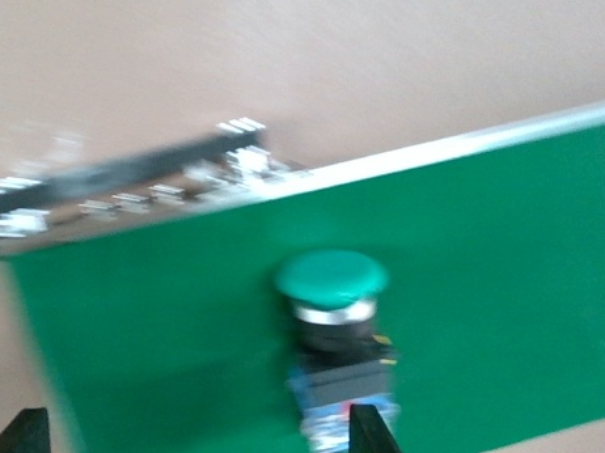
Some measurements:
the green-capped button at pixel <334, 338> offset left or right of the gripper:
Right by 5.1 cm
the green-capped button at pixel <334, 338> vert. offset from the tool axis, wrist cam:
Up by 1.3 cm
the green-capped button at pixel <334, 338> depth (from camera):
20.5 cm
